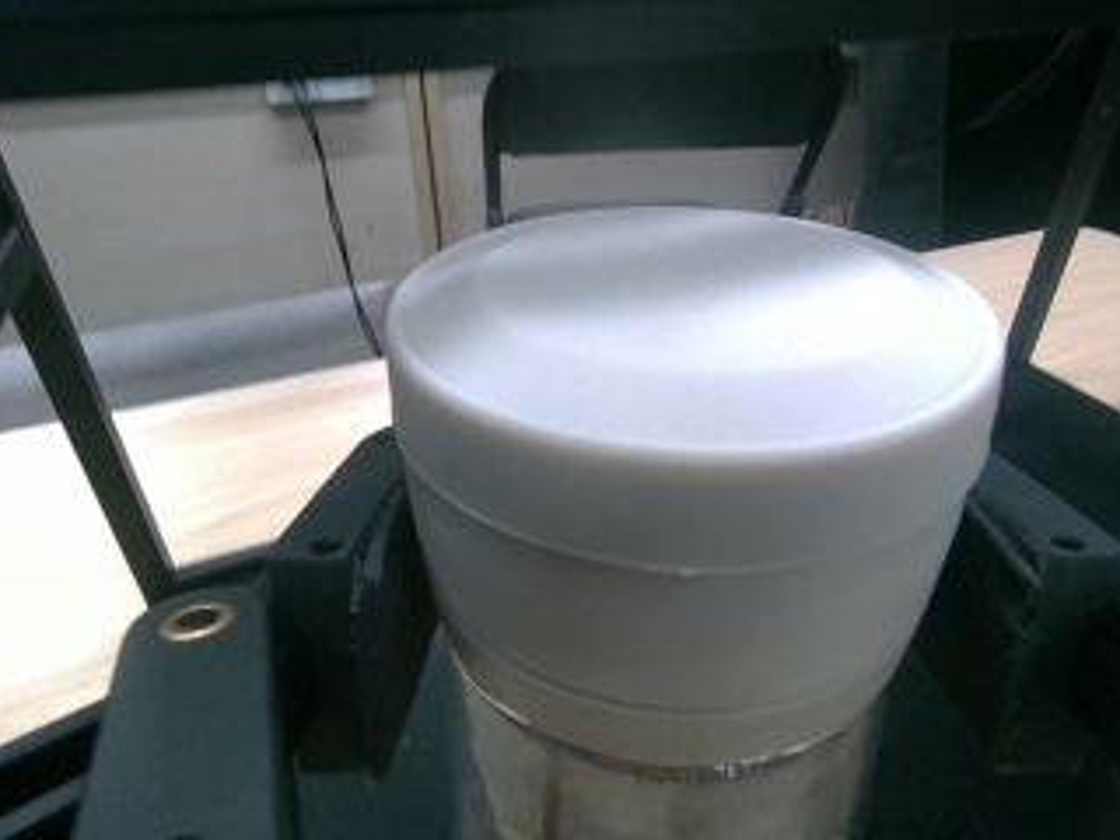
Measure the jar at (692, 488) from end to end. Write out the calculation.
Physical size ≈ 5.0 cm
Opposite edges: (411, 488), (967, 488)
Size in pixels = 967 - 411 = 556 px
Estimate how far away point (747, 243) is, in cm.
9.2
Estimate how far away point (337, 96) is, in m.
1.414
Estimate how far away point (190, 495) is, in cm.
38.0
